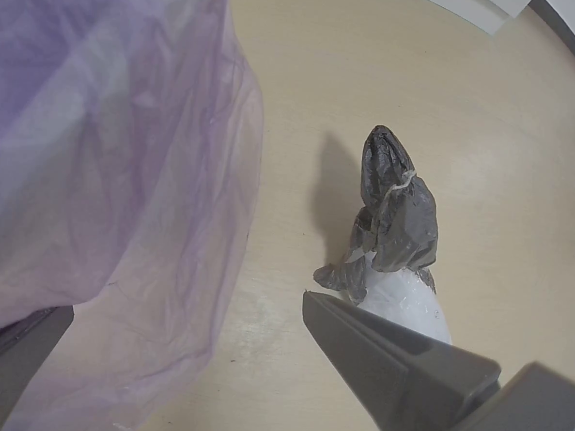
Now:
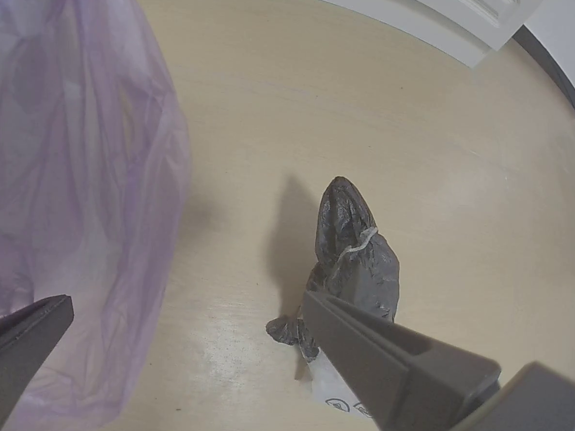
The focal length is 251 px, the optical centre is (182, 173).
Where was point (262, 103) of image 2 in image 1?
[297, 66]
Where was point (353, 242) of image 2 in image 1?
[396, 182]
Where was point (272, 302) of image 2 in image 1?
[318, 251]
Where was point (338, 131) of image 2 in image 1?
[370, 91]
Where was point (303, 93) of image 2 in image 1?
[334, 56]
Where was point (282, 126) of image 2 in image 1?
[317, 87]
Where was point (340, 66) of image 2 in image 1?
[367, 30]
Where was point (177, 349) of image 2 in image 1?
[231, 300]
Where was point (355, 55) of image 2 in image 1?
[380, 20]
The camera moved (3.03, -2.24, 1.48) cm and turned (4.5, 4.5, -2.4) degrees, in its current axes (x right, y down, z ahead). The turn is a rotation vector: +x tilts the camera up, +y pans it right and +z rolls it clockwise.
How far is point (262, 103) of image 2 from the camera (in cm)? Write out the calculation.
In image 1: (297, 66)
Lens distortion: too large to triangulate
Estimated depth ≈ 30.7 cm
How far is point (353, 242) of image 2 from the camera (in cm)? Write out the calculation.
In image 1: (396, 182)
Lens distortion: too large to triangulate
Estimated depth ≈ 15.6 cm
